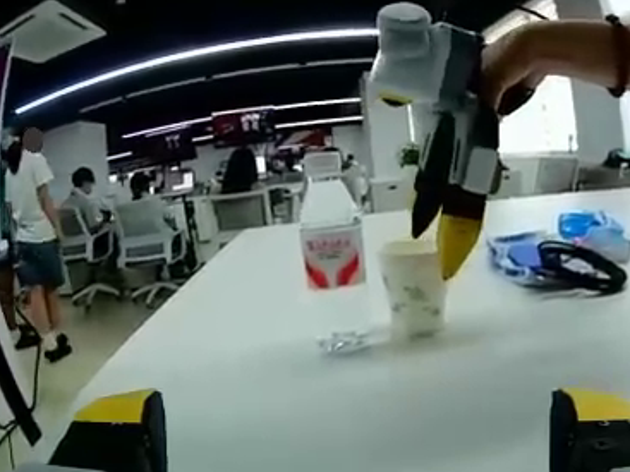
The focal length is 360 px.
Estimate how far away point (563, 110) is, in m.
3.148
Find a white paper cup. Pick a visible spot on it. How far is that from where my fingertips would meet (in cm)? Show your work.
Where the fingertips would meet: pixel (361, 365), depth ≈ 12.4 cm
White paper cup: pixel (409, 263), depth ≈ 32.3 cm
Forward = object depth - fingertip depth = 32.3 - 12.4 = 19.9 cm
Right of the fingertips ≈ 3.9 cm
Down from the fingertips ≈ -1.6 cm
Distance = √(forward² + right² + down²) = √(19.9² + 3.9² + (-1.6)²) = 20.3 cm
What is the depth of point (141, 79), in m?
3.970
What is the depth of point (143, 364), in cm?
29.8
